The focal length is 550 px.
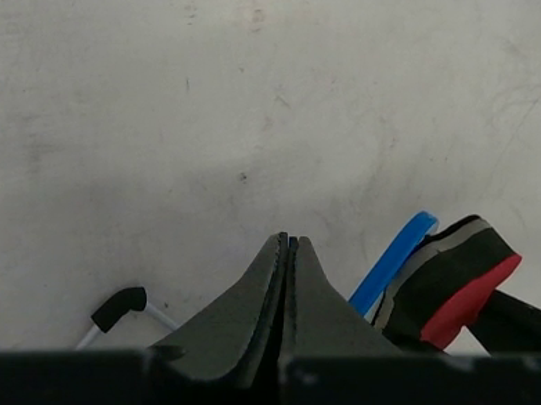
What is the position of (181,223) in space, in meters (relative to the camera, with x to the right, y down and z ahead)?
(-0.043, 0.010, 0.274)

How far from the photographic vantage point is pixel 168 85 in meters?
0.254

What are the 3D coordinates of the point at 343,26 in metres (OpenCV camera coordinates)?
(0.042, -0.100, 0.305)

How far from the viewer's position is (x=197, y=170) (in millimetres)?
273

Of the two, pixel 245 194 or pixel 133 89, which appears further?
pixel 245 194

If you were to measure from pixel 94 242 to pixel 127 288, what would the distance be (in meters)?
0.029

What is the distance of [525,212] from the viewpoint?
0.459m

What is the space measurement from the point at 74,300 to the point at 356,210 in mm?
172

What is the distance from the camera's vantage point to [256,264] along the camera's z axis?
0.118 meters

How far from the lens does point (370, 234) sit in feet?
1.158

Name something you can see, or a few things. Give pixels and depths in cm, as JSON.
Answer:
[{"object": "eraser", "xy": [460, 277], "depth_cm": 14.5}]

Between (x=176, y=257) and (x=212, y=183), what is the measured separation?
0.041 m

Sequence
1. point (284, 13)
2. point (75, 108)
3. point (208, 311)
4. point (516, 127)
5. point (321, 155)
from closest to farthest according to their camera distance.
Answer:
point (208, 311)
point (75, 108)
point (284, 13)
point (321, 155)
point (516, 127)

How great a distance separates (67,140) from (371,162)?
0.599ft

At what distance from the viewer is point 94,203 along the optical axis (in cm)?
24.8

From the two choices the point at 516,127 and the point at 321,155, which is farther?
the point at 516,127

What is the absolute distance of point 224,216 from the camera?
11.31 inches

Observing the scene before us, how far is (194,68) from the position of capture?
0.260 m
